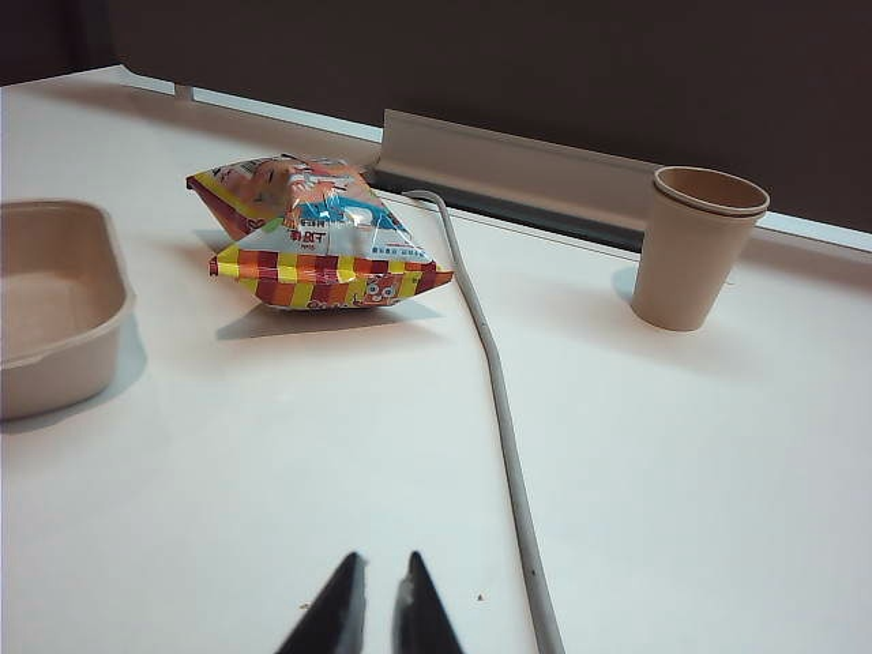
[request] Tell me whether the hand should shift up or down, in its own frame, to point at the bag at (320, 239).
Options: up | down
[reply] down
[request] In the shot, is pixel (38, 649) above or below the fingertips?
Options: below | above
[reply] below
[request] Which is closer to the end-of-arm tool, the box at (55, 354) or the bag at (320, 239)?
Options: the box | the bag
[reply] the box
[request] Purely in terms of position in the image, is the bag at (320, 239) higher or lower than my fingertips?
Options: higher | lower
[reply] higher
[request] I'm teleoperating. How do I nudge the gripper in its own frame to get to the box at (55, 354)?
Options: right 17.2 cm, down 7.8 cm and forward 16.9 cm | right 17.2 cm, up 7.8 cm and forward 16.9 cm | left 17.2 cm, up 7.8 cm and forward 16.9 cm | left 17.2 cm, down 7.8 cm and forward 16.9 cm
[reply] left 17.2 cm, down 7.8 cm and forward 16.9 cm
